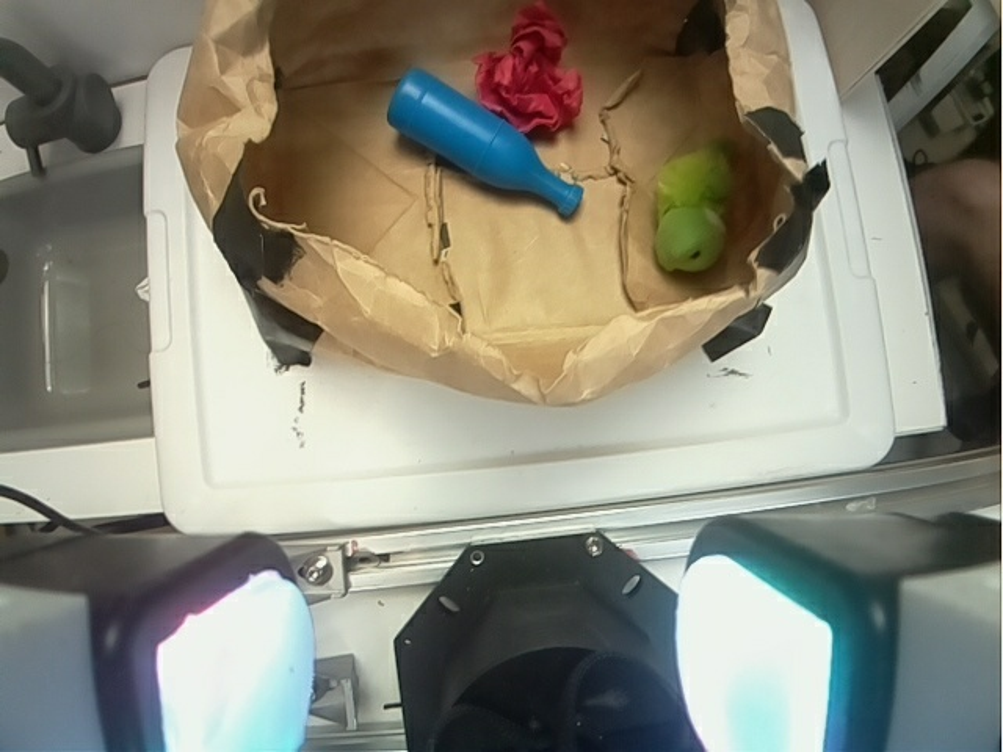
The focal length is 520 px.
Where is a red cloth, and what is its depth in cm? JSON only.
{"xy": [535, 77], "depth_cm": 26.6}
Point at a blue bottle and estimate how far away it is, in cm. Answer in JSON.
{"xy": [477, 141], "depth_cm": 26.6}
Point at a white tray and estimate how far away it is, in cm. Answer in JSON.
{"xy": [470, 455], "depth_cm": 27.9}
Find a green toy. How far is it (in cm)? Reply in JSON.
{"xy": [690, 220], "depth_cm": 25.5}
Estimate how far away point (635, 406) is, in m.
0.28
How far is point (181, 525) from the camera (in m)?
0.28
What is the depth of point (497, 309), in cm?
28.3
